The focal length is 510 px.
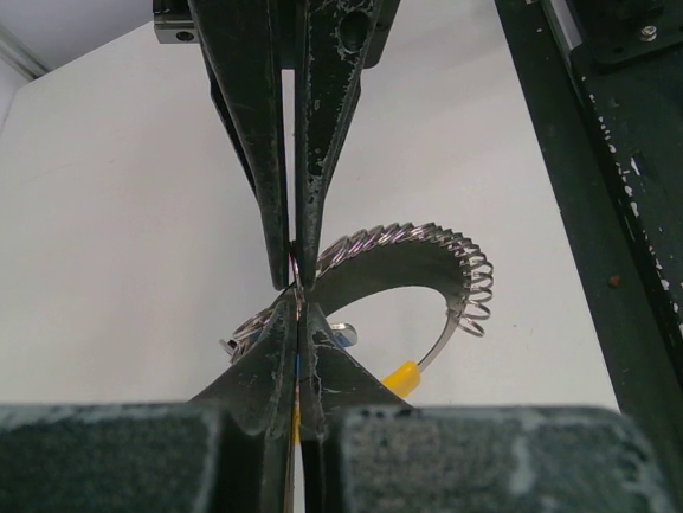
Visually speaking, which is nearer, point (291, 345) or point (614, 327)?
point (291, 345)

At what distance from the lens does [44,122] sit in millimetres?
693

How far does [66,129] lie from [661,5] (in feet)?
2.162

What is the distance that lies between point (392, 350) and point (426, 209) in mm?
110

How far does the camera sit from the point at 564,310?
0.321m

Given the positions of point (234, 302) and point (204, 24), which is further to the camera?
point (234, 302)

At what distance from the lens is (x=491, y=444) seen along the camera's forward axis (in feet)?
0.108

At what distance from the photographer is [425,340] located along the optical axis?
34.5 cm

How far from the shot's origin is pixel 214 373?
39.8cm

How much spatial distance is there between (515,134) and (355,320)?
183 millimetres

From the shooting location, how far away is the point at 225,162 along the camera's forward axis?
1.655 feet

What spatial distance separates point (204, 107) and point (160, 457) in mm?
574

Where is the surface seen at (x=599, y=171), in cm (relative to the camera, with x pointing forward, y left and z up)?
(36.1, -17.6, 5.8)

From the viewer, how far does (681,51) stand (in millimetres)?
361

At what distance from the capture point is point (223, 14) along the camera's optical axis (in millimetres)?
114

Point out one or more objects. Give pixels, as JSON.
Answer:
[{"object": "keyring", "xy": [414, 243]}]

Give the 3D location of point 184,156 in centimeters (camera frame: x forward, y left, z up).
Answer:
(53.3, 16.8, 10.6)

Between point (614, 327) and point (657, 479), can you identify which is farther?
point (614, 327)
